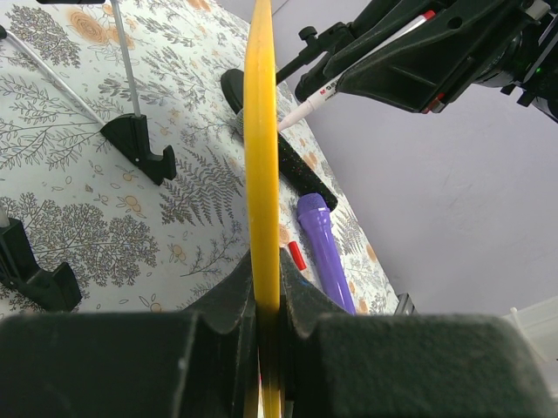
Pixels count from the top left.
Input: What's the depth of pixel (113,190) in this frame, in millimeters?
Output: Looks like 289mm.
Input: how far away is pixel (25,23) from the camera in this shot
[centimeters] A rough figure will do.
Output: Pixel (25,23) sits about 29cm away.
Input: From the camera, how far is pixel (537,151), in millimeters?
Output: Close to 626mm.
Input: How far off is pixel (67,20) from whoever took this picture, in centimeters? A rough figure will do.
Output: Looks like 33cm.
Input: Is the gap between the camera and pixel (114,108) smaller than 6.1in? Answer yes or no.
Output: no
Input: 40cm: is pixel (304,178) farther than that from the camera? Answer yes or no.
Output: yes
